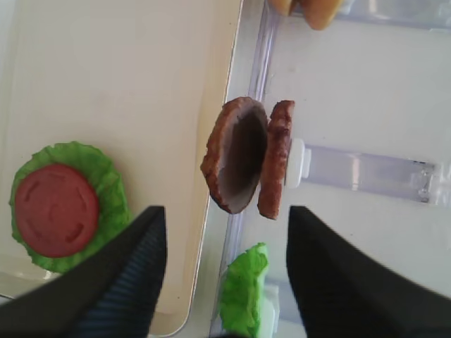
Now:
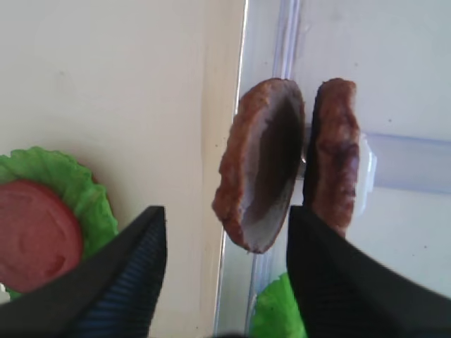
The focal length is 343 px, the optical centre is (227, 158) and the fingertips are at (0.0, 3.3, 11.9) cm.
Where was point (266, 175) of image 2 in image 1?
[236, 155]
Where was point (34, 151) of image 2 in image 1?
[73, 144]
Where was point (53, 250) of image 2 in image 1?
[75, 219]
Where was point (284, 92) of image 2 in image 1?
[251, 105]
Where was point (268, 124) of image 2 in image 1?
[239, 120]
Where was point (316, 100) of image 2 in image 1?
[272, 113]
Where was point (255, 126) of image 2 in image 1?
[230, 118]
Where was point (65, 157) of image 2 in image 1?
[95, 150]
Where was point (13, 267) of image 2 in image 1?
[39, 233]
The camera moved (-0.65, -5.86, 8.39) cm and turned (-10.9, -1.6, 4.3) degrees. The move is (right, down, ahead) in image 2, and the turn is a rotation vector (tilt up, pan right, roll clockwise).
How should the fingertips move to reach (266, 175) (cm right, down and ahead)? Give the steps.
Same point in image 1: (236, 155)
Lens distortion: small
With the camera's turn undone = (236, 155) rotated by (10.9, 1.6, -4.3) degrees = (243, 88)
Parallax in y = 88 - 175 = -87 px
Pixels from centre = 88 - 158 = -70 px
Depth = (focal length * move down - pixels from centre * move ahead) / parallax = (343 * (-5.86) - (-70) * 8.39) / (-87) = (-2009.98 - (-587.3)) / (-87) = -1422.68 / (-87) = 16.4 cm
Right of the camera = (x - centre x) * depth / focal length = (266 - 227) * 16.4 / 343 = 1.9 cm
Down from the camera = (y - centre y) * depth / focal length = (175 - 158) * 16.4 / 343 = 0.8 cm
Offset = (right, down, depth) - fingertips = (1.9, 0.8, 16.4) - (0.0, 3.3, 11.9) = (1.9, -2.5, 4.5) cm
Would closing now pinch that exact spot? no
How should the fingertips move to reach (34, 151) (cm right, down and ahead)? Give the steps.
Same point in image 1: (73, 144)
Lens distortion: small
With the camera's turn undone = (73, 144) rotated by (10.9, 1.6, -4.3) degrees = (78, 89)
Parallax in y = 89 - 151 = -62 px
Pixels from centre = 89 - 158 = -69 px
Depth = (focal length * move down - pixels from centre * move ahead) / parallax = (343 * (-5.86) - (-69) * 8.39) / (-62) = (-2009.98 - (-578.91)) / (-62) = -1431.07 / (-62) = 23.1 cm
Right of the camera: about -12.8 cm
Down from the camera: about -0.5 cm
Offset = (right, down, depth) - fingertips = (-12.8, -0.5, 23.1) - (0.0, 3.3, 11.9) = (-12.8, -3.8, 11.2) cm
Would closing now pinch that exact spot? no
